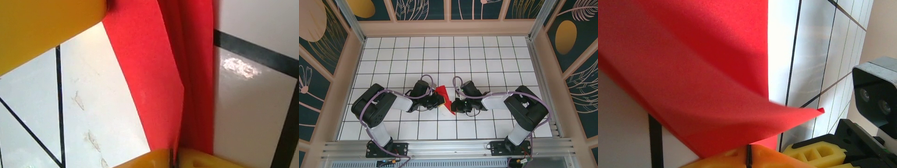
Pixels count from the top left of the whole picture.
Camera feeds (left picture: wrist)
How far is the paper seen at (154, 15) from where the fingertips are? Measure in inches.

~1.8 inches

